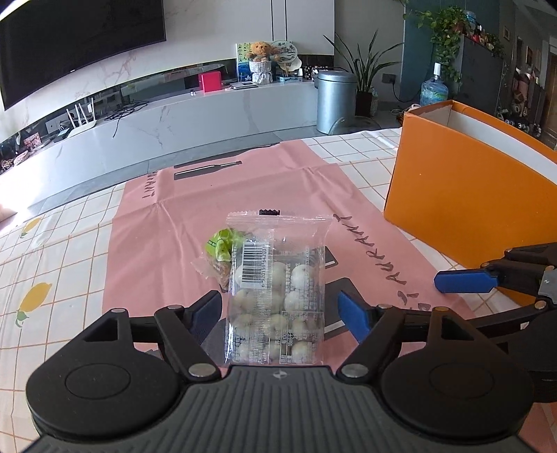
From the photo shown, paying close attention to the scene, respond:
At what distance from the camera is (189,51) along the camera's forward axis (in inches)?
48.82

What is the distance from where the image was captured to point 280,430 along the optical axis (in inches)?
1.68

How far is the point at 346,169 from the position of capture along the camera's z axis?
32.5 cm

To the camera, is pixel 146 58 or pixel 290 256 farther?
pixel 146 58

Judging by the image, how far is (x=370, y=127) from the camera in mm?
1620

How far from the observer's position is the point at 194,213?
266 millimetres

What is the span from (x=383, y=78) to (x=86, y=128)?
2.28 metres

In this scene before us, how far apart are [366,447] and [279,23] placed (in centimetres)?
191.7

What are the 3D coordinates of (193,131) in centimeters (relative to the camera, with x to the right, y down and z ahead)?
(-50.7, -59.9, 137.3)

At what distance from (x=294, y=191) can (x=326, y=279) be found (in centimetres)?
12.6

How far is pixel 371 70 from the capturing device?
1.63 metres

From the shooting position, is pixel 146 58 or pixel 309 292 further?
pixel 146 58

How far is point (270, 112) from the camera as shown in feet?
4.84

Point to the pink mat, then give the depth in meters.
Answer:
[244, 194], 0.289 meters

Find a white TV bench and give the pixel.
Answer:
[174,128]

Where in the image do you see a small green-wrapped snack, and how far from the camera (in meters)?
(220, 245), 0.173 meters

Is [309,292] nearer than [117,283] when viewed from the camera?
Yes

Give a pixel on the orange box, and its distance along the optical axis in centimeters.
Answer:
(463,194), 17.5 centimeters

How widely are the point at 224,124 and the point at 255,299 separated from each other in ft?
4.86

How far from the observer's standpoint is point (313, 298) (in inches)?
5.56

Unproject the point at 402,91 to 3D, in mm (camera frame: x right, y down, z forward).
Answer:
(1138, -1322, 1940)
